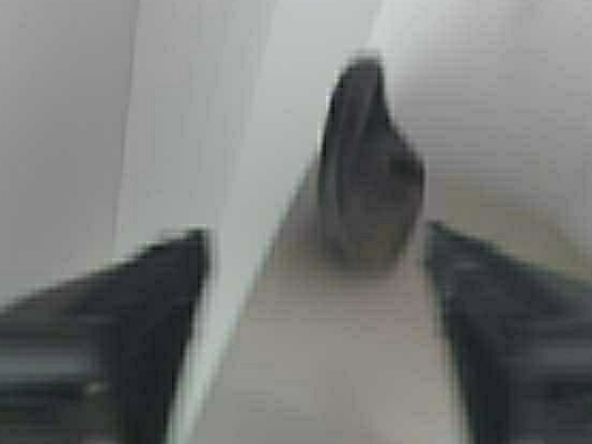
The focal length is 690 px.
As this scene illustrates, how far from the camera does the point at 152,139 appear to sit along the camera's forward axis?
19.81 inches

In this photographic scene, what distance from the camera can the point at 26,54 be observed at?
407 millimetres

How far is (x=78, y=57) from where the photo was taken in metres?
0.435

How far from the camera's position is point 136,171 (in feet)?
1.746

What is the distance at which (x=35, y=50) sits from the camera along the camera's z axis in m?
0.409

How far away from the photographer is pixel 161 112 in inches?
18.97

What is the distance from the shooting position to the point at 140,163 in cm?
52.7
